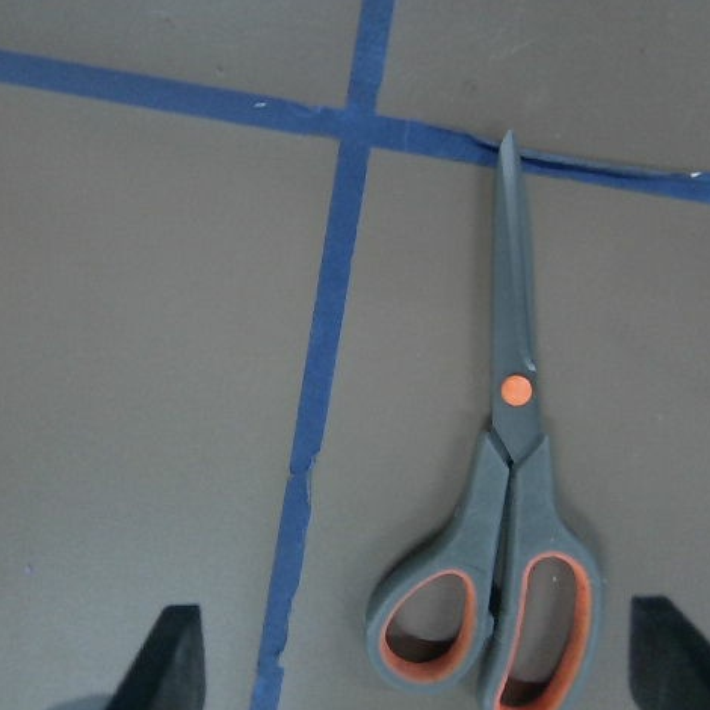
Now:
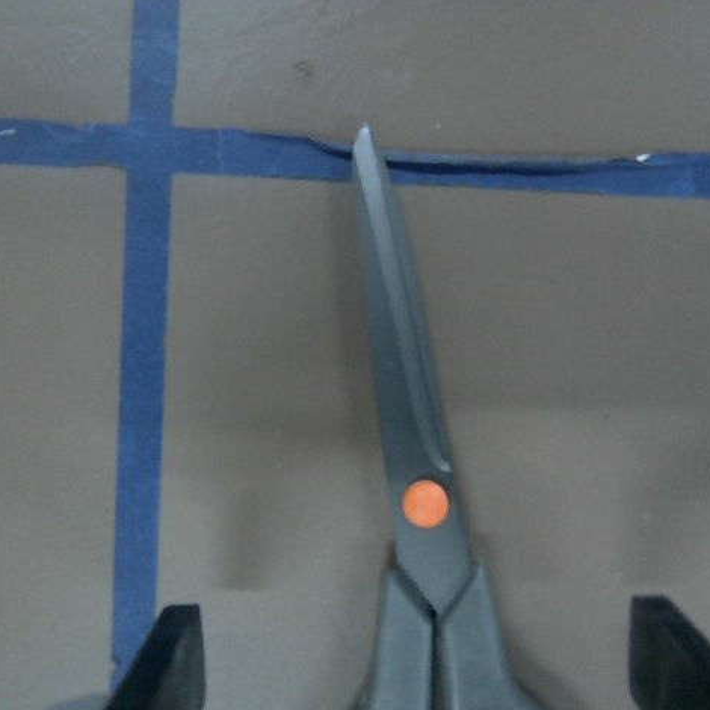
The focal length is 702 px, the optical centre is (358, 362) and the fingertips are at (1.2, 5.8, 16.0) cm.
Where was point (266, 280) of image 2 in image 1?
[426, 228]
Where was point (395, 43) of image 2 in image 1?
[536, 74]
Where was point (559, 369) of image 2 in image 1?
[616, 312]
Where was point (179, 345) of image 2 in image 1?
[360, 266]
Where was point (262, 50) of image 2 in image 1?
[443, 68]
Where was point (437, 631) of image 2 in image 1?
[512, 474]
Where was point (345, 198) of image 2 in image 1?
[488, 179]
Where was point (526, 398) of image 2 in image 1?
[591, 329]
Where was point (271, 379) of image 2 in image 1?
[420, 297]
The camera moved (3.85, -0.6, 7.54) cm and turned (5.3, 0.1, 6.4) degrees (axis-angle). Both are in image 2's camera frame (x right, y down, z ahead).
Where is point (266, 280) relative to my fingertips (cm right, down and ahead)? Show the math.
Same point in image 1: (426, 228)
Lens distortion: small
Corrected for the turn = (426, 228) rotated by (-5.3, -0.1, -6.4) degrees = (412, 288)
Disparity in x = 412 - 266 = 146 px
Pixels from centre = 412 - 358 = 54 px
Depth = (focal length · move right - pixels from centre · move ahead) / disparity = (702 · 3.85 - 54 · 7.54) / 146 = (2702.7 - 407.16) / 146 = 2295.54 / 146 = 15.7 cm
Right of the camera = (x - centre x) · depth / focal length = (266 - 358) · 15.7 / 702 = -2.1 cm
Down from the camera = (y - centre y) · depth / focal length = (280 - 362) · 15.7 / 702 = -1.8 cm
Offset = (right, down, depth) - fingertips = (-2.1, -1.8, 15.7) - (1.2, 5.8, 16.0) = (-3.3, -7.6, -0.3) cm
Between the fingers? no
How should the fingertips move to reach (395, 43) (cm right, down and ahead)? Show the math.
Same point in image 1: (536, 74)
Lens distortion: small
Corrected for the turn = (536, 74) rotated by (-5.3, -0.1, -6.4) degrees = (500, 130)
Disparity in x = 500 - 395 = 105 px
Pixels from centre = 500 - 358 = 142 px
Depth = (focal length · move right - pixels from centre · move ahead) / disparity = (702 · 3.85 - 142 · 7.54) / 105 = (2702.7 - 1070.68) / 105 = 1632.02 / 105 = 15.5 cm
Right of the camera = (x - centre x) · depth / focal length = (395 - 358) · 15.5 / 702 = 0.8 cm
Down from the camera = (y - centre y) · depth / focal length = (43 - 362) · 15.5 / 702 = -7.0 cm
Offset = (right, down, depth) - fingertips = (0.8, -7.0, 15.5) - (1.2, 5.8, 16.0) = (-0.4, -12.8, -0.5) cm
Between the fingers? no
